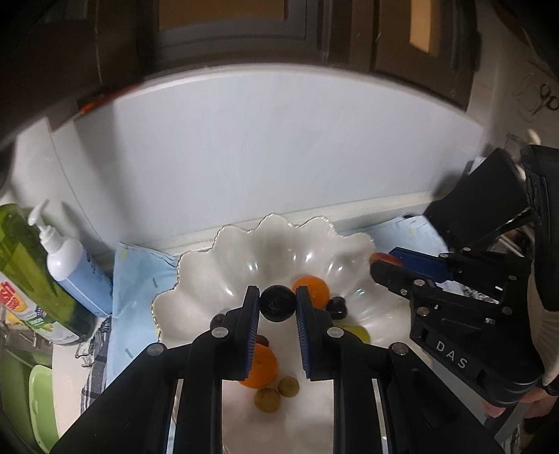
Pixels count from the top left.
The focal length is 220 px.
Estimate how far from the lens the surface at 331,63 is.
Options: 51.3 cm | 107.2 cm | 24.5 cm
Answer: 24.5 cm
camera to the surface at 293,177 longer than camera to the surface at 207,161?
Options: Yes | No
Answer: Yes
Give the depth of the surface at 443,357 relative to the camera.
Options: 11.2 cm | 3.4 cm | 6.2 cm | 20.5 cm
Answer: 6.2 cm
